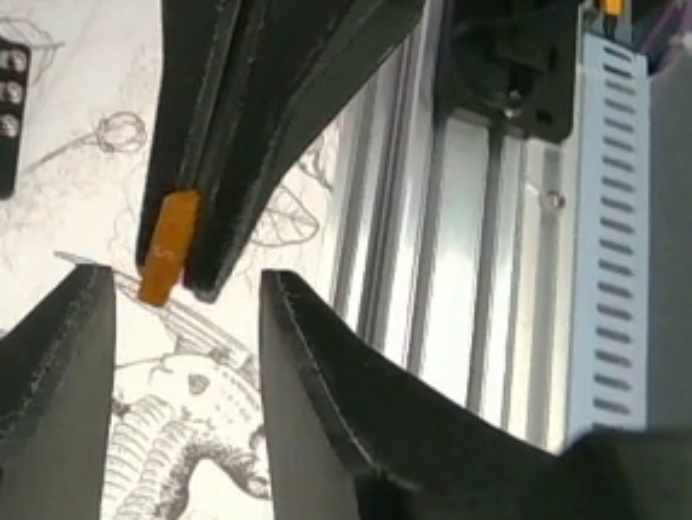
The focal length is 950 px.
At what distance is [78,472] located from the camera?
104 mm

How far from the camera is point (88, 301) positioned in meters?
0.122

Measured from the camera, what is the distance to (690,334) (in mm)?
480

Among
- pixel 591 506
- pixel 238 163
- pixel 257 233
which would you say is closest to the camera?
pixel 591 506

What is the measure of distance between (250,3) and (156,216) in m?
0.040

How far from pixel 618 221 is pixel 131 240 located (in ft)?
0.784

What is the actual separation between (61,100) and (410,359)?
18.6cm

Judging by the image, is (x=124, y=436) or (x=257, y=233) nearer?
(x=124, y=436)

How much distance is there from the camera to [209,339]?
1.271 feet

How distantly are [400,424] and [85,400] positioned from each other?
0.136 feet

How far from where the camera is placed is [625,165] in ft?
1.623

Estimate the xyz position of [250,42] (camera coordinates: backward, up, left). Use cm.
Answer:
(-15.0, 3.5, 1.5)

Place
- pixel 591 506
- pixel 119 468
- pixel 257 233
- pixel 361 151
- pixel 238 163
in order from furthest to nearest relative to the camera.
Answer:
pixel 361 151 → pixel 257 233 → pixel 119 468 → pixel 238 163 → pixel 591 506

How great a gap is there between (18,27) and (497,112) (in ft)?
0.739

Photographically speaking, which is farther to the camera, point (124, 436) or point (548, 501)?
point (124, 436)

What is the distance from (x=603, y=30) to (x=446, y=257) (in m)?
0.168

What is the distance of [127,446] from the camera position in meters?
0.362

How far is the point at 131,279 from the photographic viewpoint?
0.380 m

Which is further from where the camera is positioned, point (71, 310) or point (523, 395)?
point (523, 395)

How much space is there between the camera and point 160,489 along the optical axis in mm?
363

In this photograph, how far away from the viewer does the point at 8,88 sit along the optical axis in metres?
0.371

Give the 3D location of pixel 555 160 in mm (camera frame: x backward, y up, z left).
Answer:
(-479, 49, -100)

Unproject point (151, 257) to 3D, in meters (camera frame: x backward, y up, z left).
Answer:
(-0.155, 0.000, 0.032)
